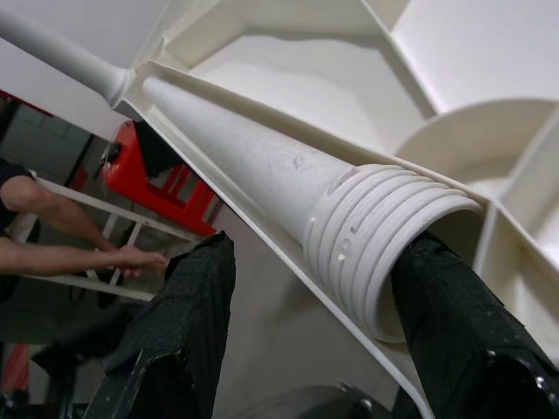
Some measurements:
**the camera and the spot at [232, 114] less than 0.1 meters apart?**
no

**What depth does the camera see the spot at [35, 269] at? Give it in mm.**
From the viewpoint of this photo, the spot at [35, 269] is 1157 millimeters away.

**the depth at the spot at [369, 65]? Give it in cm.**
The range from the camera to the spot at [369, 65] is 15.3 centimeters.

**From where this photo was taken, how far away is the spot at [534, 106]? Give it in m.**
From where the picture was taken, the spot at [534, 106] is about 0.097 meters away.

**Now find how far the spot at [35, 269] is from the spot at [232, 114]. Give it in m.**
distance from the spot at [232, 114] to the spot at [35, 269] is roughly 1.268 meters

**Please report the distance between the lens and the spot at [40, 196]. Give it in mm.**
The distance between the lens and the spot at [40, 196] is 1081 millimeters.

